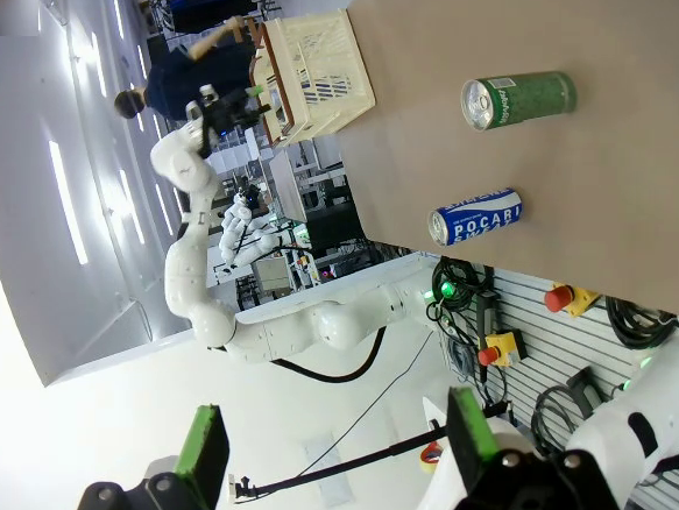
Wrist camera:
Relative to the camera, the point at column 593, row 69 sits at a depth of 381 mm.
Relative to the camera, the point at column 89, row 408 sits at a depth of 1478 mm.
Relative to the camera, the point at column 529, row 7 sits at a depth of 426 mm.
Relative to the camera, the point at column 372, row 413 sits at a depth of 1589 mm.
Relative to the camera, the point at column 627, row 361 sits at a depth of 569 mm.
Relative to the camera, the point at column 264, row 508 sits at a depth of 1483 mm.
